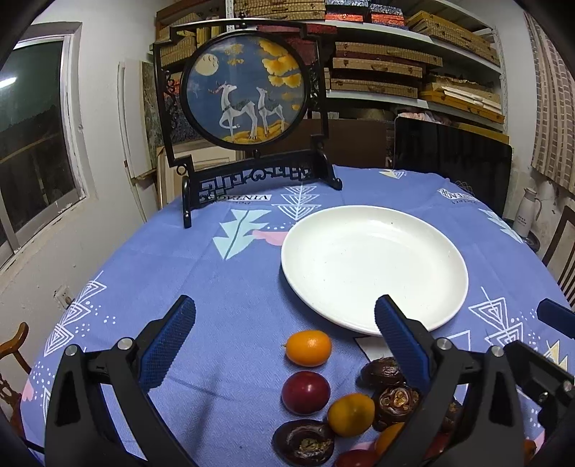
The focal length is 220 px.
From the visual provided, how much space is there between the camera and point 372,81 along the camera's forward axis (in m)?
0.939

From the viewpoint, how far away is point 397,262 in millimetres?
282

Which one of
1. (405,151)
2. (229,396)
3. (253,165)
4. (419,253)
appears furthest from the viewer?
(405,151)

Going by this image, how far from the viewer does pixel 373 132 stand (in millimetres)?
1067

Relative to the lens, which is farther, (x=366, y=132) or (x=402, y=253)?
(x=366, y=132)

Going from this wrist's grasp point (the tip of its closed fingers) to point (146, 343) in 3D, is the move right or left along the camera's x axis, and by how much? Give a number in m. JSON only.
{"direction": "left", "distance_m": 0.053}

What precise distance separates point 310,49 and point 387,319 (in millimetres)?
617

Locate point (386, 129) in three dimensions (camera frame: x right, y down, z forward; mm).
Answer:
(573, -601, 1043)

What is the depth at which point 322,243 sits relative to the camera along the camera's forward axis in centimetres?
32.4

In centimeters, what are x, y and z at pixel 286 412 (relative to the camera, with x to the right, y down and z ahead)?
(0.1, 14.5, 13.9)

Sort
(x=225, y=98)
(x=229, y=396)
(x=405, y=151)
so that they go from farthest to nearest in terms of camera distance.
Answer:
1. (x=405, y=151)
2. (x=225, y=98)
3. (x=229, y=396)

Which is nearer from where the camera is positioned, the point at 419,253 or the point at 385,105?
the point at 419,253

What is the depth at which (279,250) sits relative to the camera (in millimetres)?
332

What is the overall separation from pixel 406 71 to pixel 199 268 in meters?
1.354

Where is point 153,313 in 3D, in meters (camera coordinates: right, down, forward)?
(-0.166, 0.097, 0.232)

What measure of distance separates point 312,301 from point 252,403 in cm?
11.1

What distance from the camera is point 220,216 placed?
0.445 meters

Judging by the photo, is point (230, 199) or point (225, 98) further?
point (230, 199)

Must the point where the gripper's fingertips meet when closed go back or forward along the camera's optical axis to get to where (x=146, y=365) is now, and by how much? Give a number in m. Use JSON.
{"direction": "back", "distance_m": 0.074}

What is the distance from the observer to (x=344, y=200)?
0.479 metres

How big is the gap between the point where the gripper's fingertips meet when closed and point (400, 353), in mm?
76

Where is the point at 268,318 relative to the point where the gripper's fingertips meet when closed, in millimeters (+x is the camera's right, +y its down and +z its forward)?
(-17, 55, 99)

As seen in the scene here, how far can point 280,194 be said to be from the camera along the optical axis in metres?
0.532

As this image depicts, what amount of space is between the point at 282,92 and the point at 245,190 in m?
0.260

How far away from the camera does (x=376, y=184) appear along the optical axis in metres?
0.558

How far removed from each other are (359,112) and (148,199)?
1.478m

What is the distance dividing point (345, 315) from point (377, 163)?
116.0 centimetres
